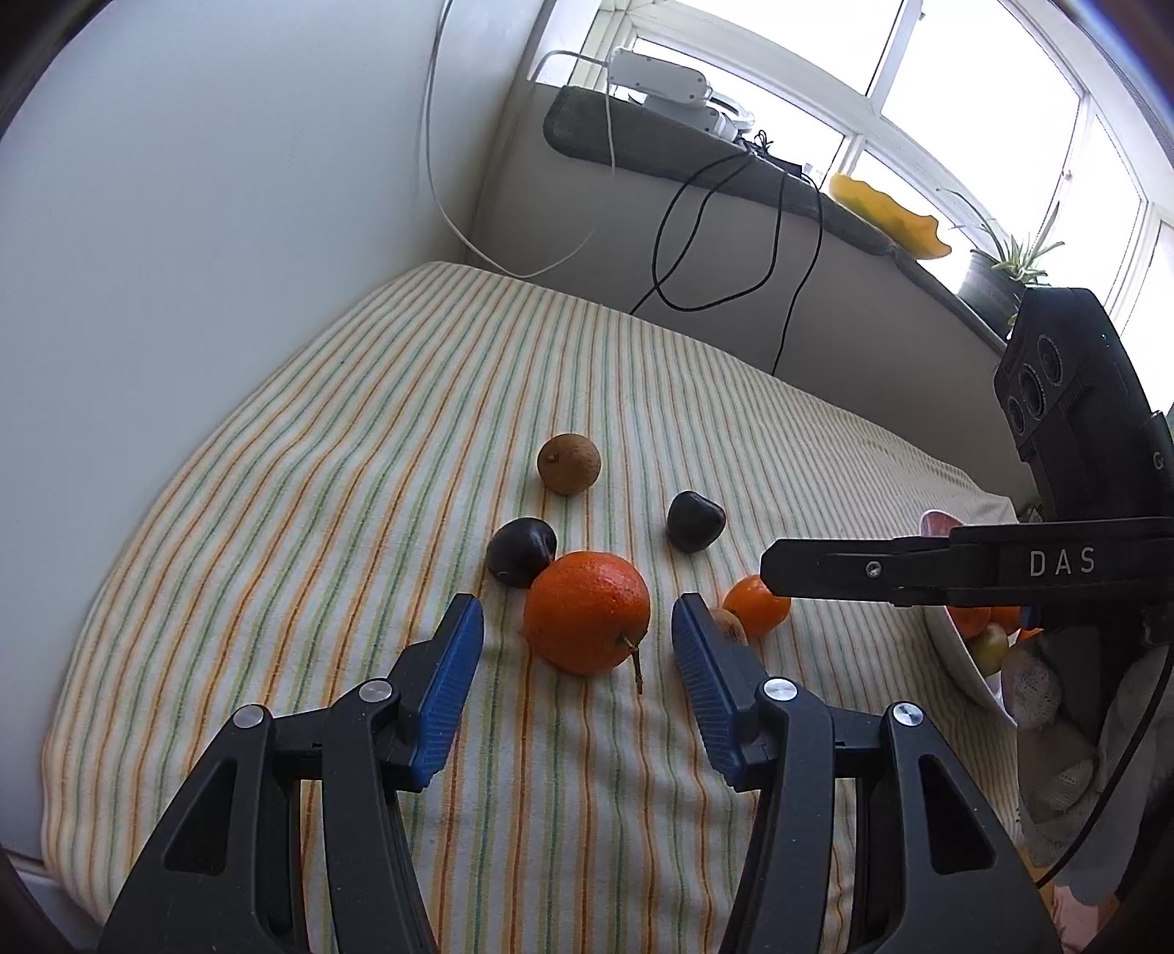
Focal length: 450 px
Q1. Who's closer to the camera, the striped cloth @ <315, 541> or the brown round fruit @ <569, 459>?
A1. striped cloth

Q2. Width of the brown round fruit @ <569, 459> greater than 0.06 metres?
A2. No.

